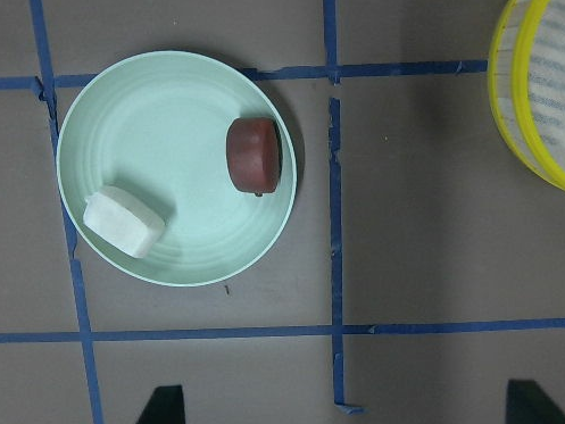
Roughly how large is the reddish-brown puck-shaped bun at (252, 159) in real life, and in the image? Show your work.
Actual size ≈ 5.9 cm
Edges: (252, 118), (252, 192)
Size in pixels = 192 - 118 = 74 px
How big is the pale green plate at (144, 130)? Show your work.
Actual size ≈ 19.6 cm
Edges: (90, 83), (261, 254)
Size in pixels = √((261 - 90)² + (254 - 83)²) = 242 px
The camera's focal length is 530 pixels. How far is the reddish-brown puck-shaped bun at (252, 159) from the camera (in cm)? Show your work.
Distance = focal length × actual size / size in pixels = 530 × 5.9 / 74 = 42.3 cm
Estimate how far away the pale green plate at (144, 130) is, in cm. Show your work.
Distance = focal length × actual size / size in pixels = 530 × 19.6 / 242 = 42.9 cm
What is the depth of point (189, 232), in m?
0.470
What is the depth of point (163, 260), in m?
0.466
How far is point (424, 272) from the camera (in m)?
0.484
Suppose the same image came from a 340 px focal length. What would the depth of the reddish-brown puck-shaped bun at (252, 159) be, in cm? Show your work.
Distance = focal length × actual size / size in pixels = 340 × 5.9 / 74 = 27.1 cm
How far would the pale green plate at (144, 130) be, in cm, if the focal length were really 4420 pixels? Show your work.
Distance = focal length × actual size / size in pixels = 4420 × 19.6 / 242 = 358.0 cm
